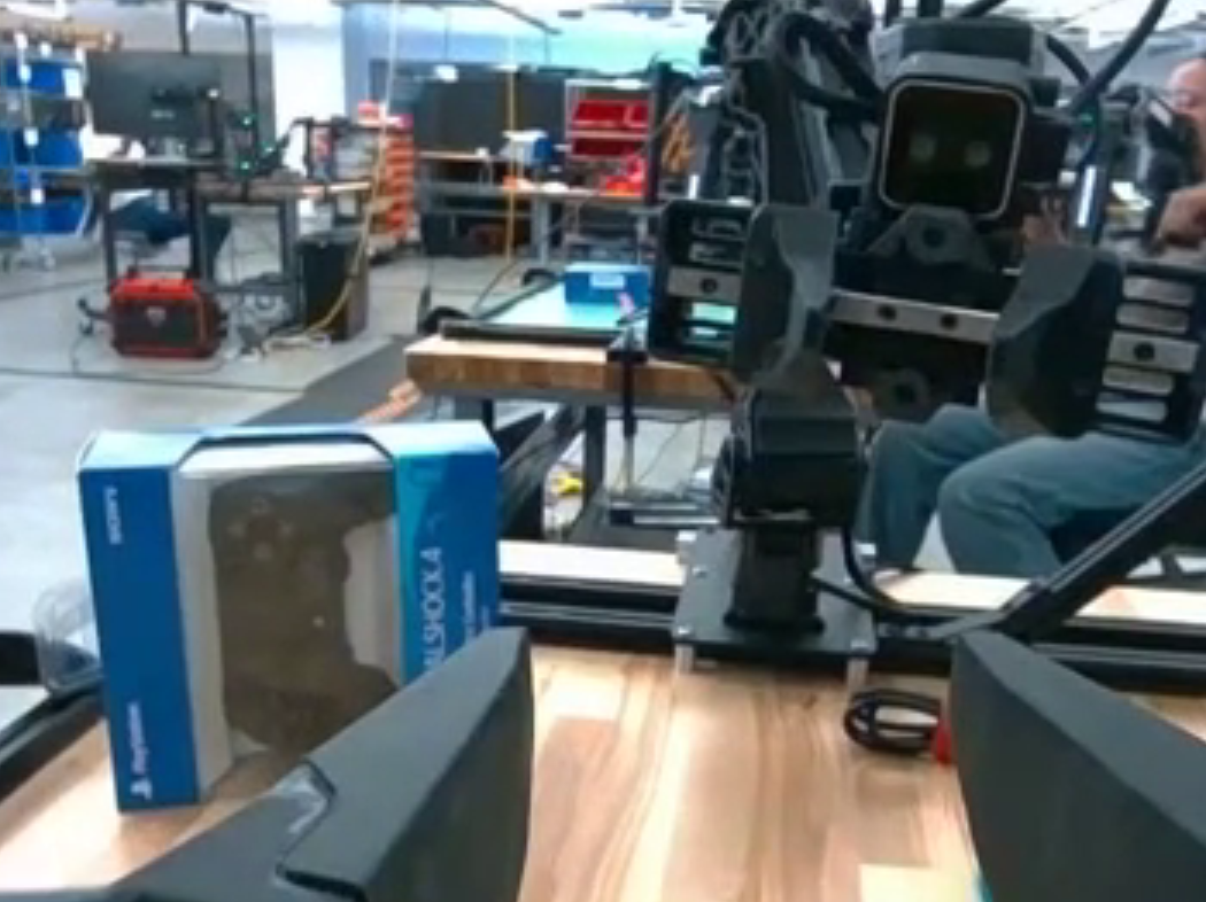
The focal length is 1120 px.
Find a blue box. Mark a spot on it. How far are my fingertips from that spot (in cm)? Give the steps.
Where the fingertips would meet: at (772, 688), depth ≈ 11.0 cm
Blue box: at (291, 538), depth ≈ 51.1 cm
Ahead = object depth - fingertip depth = 51.1 - 11.0 = 40.1 cm
Right of the fingertips ≈ -18.3 cm
Down from the fingertips ≈ 0.2 cm
Straight-line distance = √(ahead² + right² + down²) = √(40.1² + (-18.3)² + 0.2²) = 44.1 cm
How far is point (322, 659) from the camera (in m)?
0.537
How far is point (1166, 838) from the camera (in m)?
0.069
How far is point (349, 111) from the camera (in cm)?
483.6
